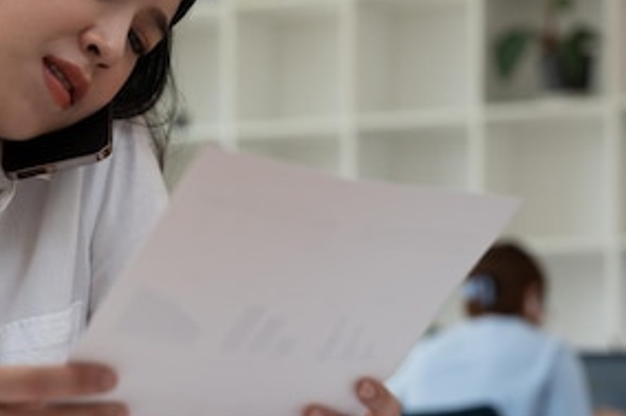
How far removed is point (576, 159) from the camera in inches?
270

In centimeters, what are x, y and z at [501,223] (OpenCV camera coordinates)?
(12, 1, 122)

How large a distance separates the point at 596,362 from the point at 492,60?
1.56m

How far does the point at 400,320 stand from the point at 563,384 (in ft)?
10.8

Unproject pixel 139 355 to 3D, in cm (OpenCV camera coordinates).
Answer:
(-10, 8, 106)

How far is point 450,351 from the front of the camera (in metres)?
4.54

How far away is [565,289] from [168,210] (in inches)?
235

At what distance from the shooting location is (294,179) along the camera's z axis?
3.43 feet

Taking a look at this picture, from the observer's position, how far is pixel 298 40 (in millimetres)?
7327

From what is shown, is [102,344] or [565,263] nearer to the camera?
[102,344]

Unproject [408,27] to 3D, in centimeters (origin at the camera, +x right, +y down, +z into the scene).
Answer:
(36, -68, 716)

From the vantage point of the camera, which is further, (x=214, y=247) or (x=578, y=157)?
(x=578, y=157)

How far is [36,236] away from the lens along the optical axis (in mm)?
1781

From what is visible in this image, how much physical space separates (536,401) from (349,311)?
133 inches

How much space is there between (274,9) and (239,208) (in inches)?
239

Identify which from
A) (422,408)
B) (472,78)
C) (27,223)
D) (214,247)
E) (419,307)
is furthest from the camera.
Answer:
(472,78)

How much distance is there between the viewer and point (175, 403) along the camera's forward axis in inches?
44.8

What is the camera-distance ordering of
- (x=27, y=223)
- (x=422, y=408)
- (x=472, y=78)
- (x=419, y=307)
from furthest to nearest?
(x=472, y=78)
(x=422, y=408)
(x=27, y=223)
(x=419, y=307)

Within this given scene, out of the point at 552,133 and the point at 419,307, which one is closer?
the point at 419,307

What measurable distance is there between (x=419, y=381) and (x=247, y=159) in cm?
360

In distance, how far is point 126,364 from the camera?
3.51ft

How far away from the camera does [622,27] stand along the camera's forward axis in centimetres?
653

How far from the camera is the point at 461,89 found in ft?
23.1
